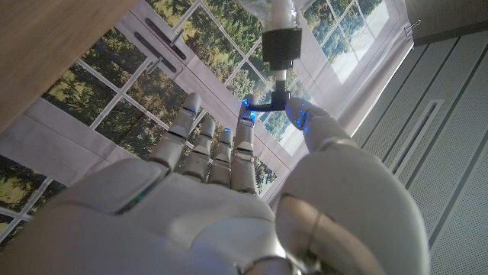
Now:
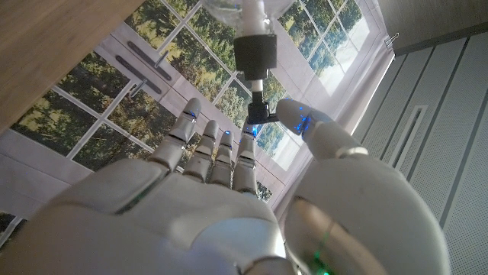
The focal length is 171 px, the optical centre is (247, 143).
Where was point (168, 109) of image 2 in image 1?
[181, 88]
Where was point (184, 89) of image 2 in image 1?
[198, 69]
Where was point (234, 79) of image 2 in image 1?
[246, 62]
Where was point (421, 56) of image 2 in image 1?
[443, 47]
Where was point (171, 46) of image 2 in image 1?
[187, 25]
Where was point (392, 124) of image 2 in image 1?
[404, 118]
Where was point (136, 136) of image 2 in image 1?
[151, 112]
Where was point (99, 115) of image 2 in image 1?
[118, 90]
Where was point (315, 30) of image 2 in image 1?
[331, 14]
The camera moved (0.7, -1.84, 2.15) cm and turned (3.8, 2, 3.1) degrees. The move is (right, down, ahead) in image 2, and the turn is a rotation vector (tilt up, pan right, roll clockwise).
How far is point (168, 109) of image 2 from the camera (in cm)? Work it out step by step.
Same point in image 1: (181, 88)
Lens distortion: small
Corrected for the turn = (181, 88) rotated by (-3.8, -2, -3.1) degrees = (173, 103)
Shift in y = 103 - 109 = -6 px, too small to triangulate
Estimated depth ≈ 50.0 cm
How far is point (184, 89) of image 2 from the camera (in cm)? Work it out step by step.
Same point in image 1: (198, 69)
Lens distortion: small, but non-square pixels can throw off triangulation
Estimated depth ≈ 51.3 cm
